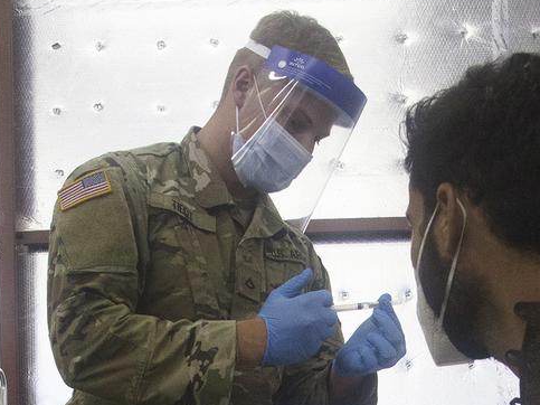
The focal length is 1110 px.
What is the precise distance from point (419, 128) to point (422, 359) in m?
3.09

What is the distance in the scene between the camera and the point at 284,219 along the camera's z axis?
2360mm

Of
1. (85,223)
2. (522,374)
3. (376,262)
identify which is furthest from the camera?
(376,262)

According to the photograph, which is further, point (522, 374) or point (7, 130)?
point (7, 130)

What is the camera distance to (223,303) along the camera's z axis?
206cm

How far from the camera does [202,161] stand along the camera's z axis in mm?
2169

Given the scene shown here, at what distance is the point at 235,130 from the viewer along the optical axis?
2174 millimetres

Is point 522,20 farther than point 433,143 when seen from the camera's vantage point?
Yes

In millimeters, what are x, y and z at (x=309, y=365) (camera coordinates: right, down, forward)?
(77, 323, 2192)

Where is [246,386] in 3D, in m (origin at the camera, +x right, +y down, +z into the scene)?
(-0.04, 0.34, 2.03)

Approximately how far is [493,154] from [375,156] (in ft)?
10.7

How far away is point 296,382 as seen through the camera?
7.17 ft

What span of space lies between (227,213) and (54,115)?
8.97ft

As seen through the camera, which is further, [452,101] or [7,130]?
[7,130]

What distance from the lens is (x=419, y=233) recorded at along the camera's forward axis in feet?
4.74

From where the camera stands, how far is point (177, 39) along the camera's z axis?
4696mm

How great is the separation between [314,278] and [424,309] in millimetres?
726

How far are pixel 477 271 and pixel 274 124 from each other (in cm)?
86

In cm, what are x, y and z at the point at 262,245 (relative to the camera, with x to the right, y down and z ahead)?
(-1, 8, 214)

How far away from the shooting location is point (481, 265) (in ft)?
4.43

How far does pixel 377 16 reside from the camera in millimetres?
4628

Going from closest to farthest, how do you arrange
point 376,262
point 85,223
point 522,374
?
point 522,374
point 85,223
point 376,262

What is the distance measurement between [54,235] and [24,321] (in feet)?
8.93
